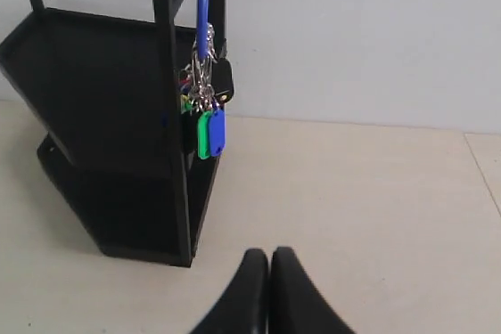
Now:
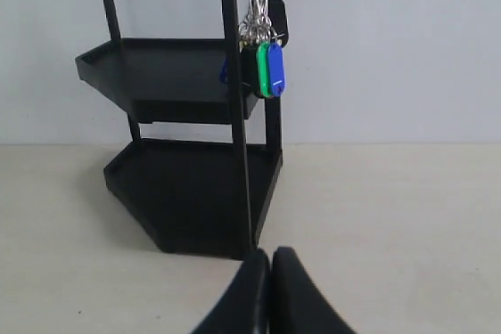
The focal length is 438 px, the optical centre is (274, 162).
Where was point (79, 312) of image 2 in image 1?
[29, 325]
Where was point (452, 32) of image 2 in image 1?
[399, 32]
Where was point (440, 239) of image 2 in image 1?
[357, 245]
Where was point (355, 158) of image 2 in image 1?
[293, 138]
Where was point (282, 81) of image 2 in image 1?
[222, 142]
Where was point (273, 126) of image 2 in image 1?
hidden
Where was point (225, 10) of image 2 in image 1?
[166, 84]
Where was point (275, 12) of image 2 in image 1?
[220, 74]
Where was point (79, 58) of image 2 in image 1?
[0, 51]
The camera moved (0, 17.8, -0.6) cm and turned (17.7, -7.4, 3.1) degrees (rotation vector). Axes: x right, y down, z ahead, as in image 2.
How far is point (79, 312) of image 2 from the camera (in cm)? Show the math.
In image 1: (29, 325)
Lens distortion: small
Without the rotation = (29, 325) rotated by (-17.7, 7.4, -3.1) degrees = (75, 501)
Parallax in y = 501 − 312 = 189 px
Pixels from centre = 501 − 162 = 339 px
Depth = (focal length × move down − pixels from centre × move ahead) / parallax = (438 × 17.8 − 339 × (-0.6)) / 189 = (7796.4 − (-203.4)) / 189 = 7999.8 / 189 = 42.3 cm
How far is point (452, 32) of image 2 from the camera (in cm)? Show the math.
In image 1: (399, 32)
Lens distortion: small
Without the rotation = (399, 32) rotated by (-17.7, 7.4, -3.1) degrees = (452, 160)
Parallax in y = 160 − 32 = 128 px
Pixels from centre = 160 − 162 = -2 px
Depth = (focal length × move down − pixels from centre × move ahead) / parallax = (438 × 17.8 − (-2) × (-0.6)) / 128 = (7796.4 − 1.2) / 128 = 7795.2 / 128 = 60.9 cm
